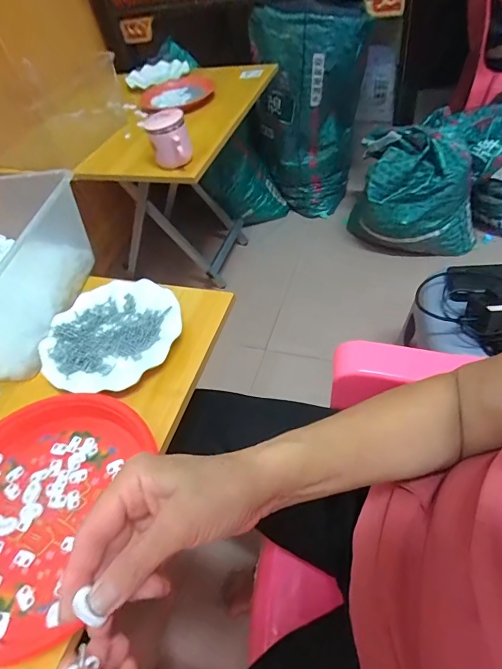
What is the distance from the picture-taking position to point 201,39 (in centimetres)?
110.3

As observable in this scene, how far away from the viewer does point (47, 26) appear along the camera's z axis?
94.8cm

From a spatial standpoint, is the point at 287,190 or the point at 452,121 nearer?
the point at 452,121

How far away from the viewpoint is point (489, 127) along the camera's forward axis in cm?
107.8

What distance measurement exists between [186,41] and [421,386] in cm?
120.5

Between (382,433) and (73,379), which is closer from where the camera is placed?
(382,433)

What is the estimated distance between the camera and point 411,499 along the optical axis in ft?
1.123

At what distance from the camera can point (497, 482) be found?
254 millimetres

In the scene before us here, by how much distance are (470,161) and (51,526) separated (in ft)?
3.914

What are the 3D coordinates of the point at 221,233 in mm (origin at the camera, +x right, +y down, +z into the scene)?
(-99, -334, 1314)

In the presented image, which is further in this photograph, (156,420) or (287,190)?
(287,190)

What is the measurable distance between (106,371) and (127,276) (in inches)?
34.87

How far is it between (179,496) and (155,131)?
0.708 m

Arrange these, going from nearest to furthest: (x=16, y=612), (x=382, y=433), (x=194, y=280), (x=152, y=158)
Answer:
(x=382, y=433)
(x=16, y=612)
(x=152, y=158)
(x=194, y=280)

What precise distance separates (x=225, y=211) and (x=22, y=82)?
61.2cm

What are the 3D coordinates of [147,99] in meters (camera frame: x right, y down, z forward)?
(-0.258, -0.583, 0.996)

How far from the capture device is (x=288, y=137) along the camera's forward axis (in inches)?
48.25

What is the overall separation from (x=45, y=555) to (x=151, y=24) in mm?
1256

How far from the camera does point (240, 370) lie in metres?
1.129

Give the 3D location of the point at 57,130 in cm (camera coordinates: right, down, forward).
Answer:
(-47.2, -49.7, 98.0)

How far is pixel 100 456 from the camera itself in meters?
0.424

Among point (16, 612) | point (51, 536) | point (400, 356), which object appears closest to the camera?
point (16, 612)

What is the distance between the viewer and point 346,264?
1325 millimetres
